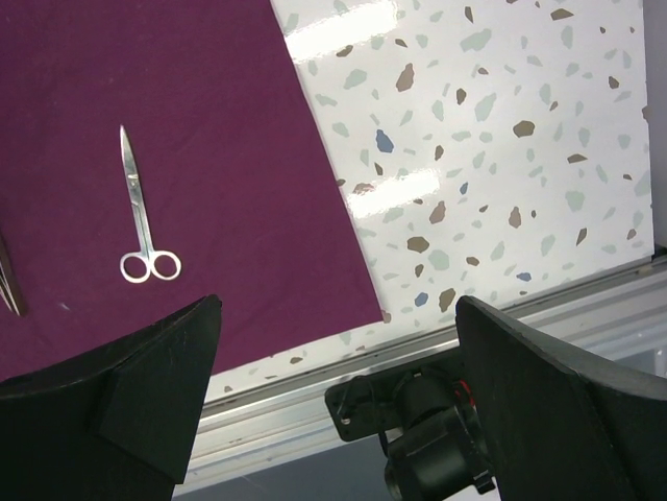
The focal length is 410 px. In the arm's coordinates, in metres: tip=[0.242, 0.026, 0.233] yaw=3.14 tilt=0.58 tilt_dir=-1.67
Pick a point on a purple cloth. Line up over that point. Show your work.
Purple cloth: at (195, 75)
Going straight down, the gripper lands at: (325, 202)
Gap right in the image ≈ -0.101 m
Gap up in the image ≈ 0.103 m
Image right, in the arm's axes = (cos(yaw), sin(yaw)) = (cos(3.14), sin(3.14)) = (-1.000, 0.002)
Image up, in the arm's axes = (-sin(yaw), cos(yaw)) = (-0.002, -1.000)
Move = gap right · image right + gap up · image up = -0.101 · (-1.000, 0.002) + 0.103 · (-0.002, -1.000) = (0.101, -0.103) m
Goal = tip + move = (0.242, 0.026) + (0.101, -0.103) = (0.343, -0.077) m
Distance to move = √(0.101² + (-0.103)²) = 0.144 m
Lined up already (within 0.02 m)? 0.144 ≥ 0.02, so no
